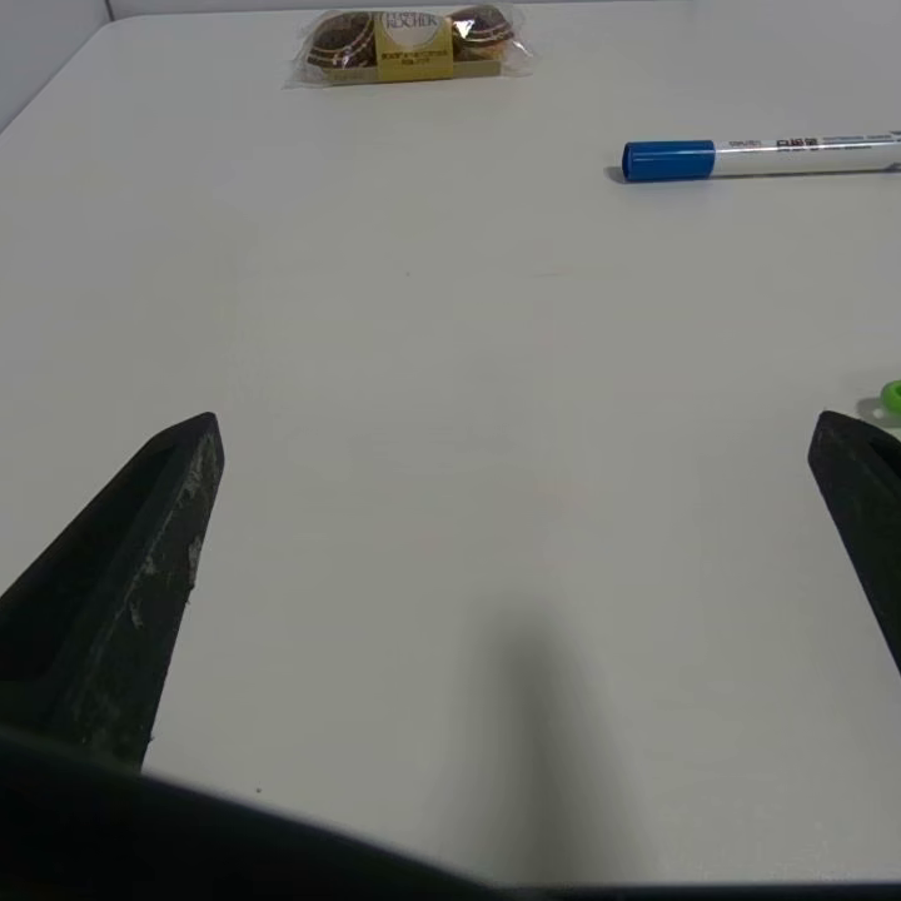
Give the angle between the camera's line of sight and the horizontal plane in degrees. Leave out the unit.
46
